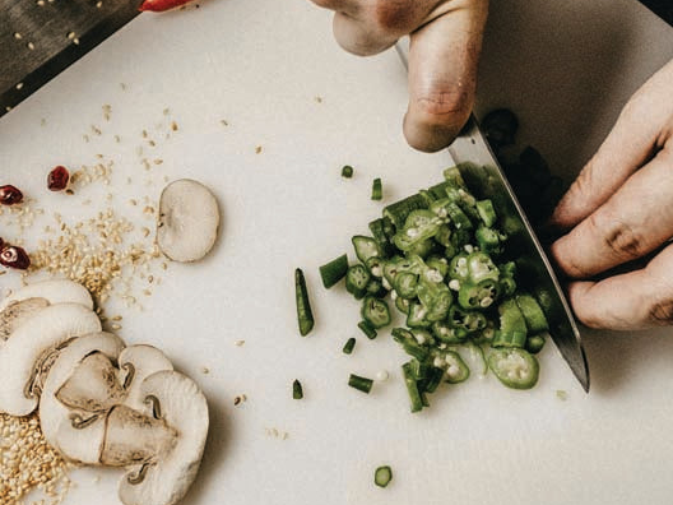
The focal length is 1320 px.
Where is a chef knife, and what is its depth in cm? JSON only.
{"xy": [521, 237], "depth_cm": 52.1}
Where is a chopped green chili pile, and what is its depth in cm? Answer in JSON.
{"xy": [448, 288], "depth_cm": 53.5}
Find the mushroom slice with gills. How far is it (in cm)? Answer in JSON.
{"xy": [173, 455], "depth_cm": 52.2}
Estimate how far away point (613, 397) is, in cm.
54.1
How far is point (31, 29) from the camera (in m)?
0.586
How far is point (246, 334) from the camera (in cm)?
55.2
